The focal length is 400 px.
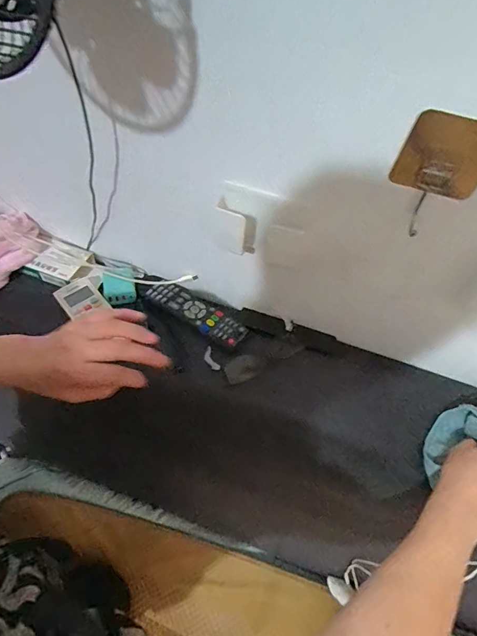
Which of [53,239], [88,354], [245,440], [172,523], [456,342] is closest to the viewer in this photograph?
[88,354]

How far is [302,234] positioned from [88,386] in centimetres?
27.6

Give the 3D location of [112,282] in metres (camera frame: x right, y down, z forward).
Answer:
(-0.189, -0.052, 0.588)

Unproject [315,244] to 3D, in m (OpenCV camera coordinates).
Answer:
(0.087, -0.083, 0.447)

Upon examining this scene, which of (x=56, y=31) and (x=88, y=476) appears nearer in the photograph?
(x=56, y=31)

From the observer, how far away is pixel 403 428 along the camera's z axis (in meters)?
0.533

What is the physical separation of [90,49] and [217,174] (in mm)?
168

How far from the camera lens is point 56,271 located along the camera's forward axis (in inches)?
23.02

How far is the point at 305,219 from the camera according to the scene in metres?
0.406

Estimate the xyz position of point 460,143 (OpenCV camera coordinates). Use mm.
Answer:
(167, -131, 302)

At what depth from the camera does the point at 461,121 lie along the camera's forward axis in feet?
0.954

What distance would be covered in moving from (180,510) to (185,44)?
839 millimetres

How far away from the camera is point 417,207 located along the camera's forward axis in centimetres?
35.5

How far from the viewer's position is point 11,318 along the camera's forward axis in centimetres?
59.8

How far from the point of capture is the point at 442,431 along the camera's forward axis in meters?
0.519

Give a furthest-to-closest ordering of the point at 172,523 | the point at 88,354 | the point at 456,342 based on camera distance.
the point at 172,523, the point at 456,342, the point at 88,354

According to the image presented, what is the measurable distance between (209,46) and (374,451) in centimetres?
47.8

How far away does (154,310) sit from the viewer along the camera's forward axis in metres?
0.573

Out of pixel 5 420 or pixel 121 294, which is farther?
pixel 5 420

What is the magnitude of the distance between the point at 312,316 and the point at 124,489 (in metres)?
0.601

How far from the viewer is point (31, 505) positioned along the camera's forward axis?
0.839 m

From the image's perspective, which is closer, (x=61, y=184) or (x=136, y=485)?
(x=61, y=184)

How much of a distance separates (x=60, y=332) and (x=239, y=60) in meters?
0.317
